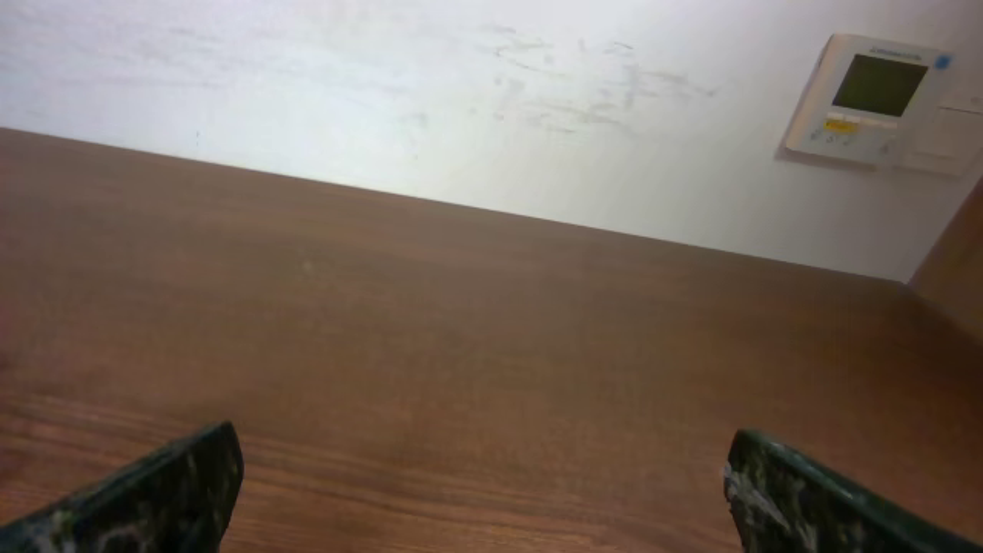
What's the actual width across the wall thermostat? 136 millimetres.
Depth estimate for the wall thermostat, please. 527 millimetres.
